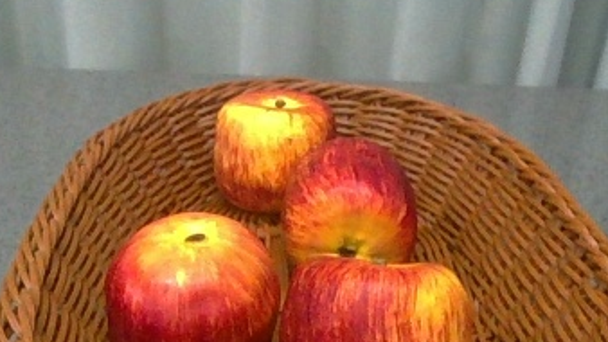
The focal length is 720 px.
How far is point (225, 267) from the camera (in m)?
0.26
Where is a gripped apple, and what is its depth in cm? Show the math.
Position in the image: (193, 283)
Edges: (107, 310), (277, 310)
Size in the image = 277 - 107 = 170 px
Physical size ≈ 6.4 cm
Depth = focal length · physical size / size in the image = 720 · 6.4 / 170 = 27.1 cm
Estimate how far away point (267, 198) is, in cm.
38.9
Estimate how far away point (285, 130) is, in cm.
37.7
